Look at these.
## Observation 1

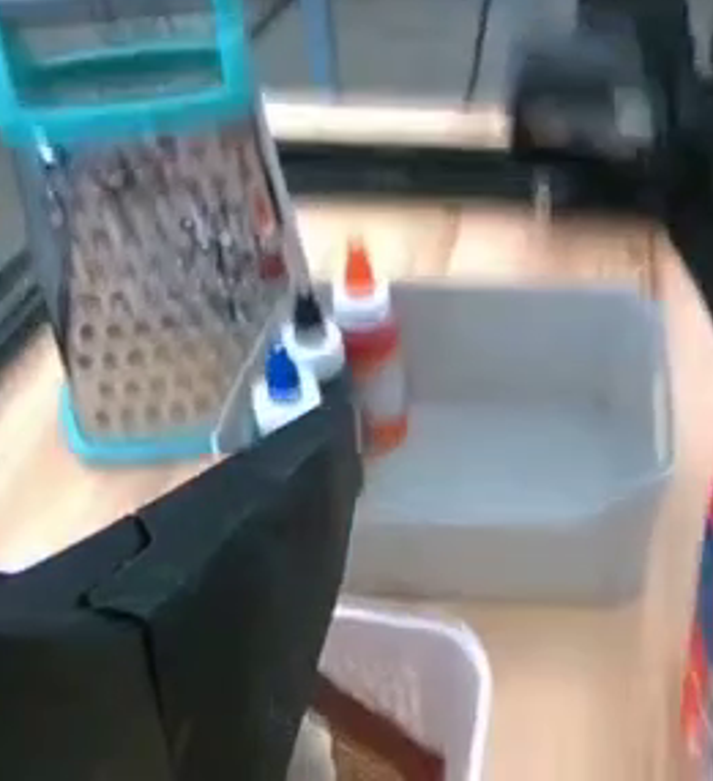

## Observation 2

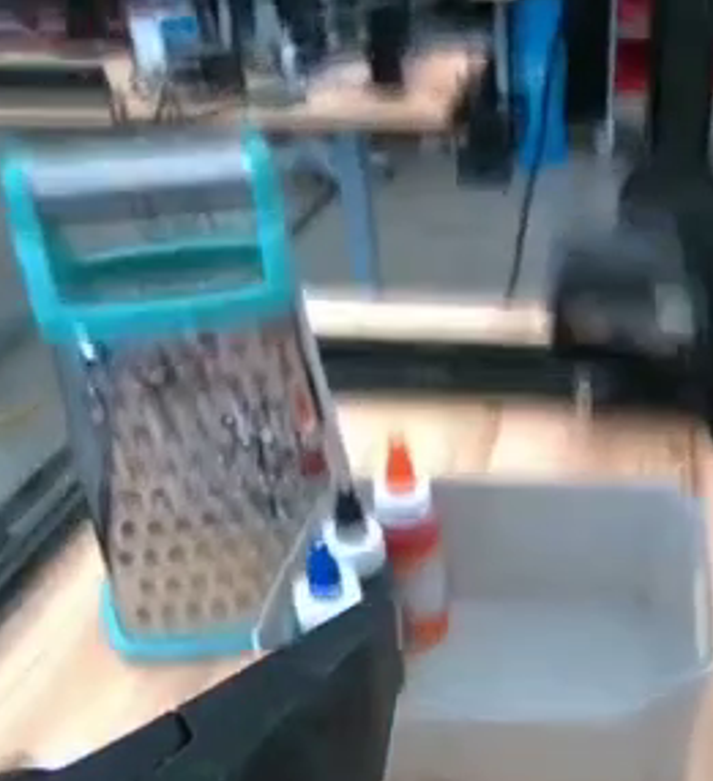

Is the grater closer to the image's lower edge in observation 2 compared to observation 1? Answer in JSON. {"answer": "yes"}
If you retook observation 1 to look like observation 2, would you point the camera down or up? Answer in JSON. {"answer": "up"}
